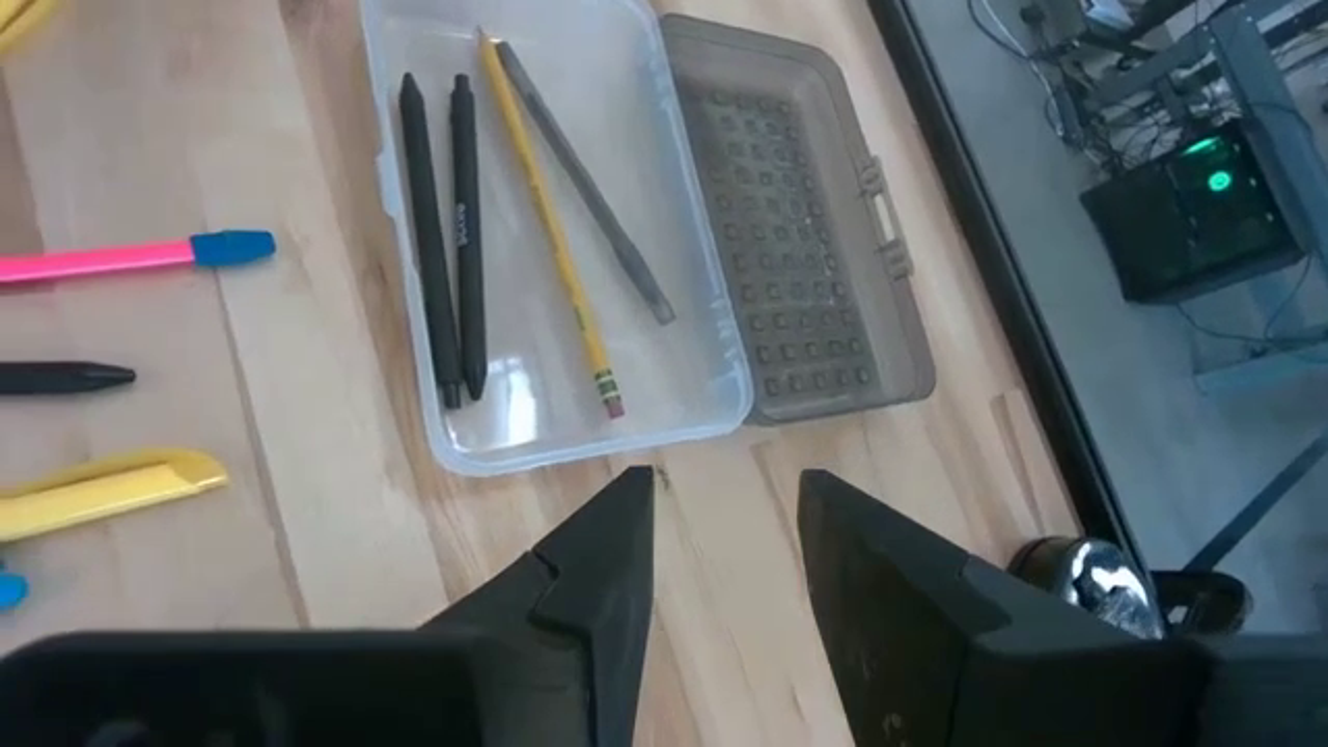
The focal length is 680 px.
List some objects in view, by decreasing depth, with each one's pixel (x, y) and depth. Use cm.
black box: [1202, 216]; 222.4 cm
clear plastic box: [602, 67]; 33.7 cm
gray pencil: [627, 254]; 30.8 cm
yellow pencil: [609, 391]; 28.5 cm
black pen: [416, 140]; 27.5 cm
black pen: [467, 216]; 27.4 cm
pink pen: [227, 247]; 22.9 cm
black pen: [48, 376]; 19.7 cm
yellow marker: [98, 490]; 19.3 cm

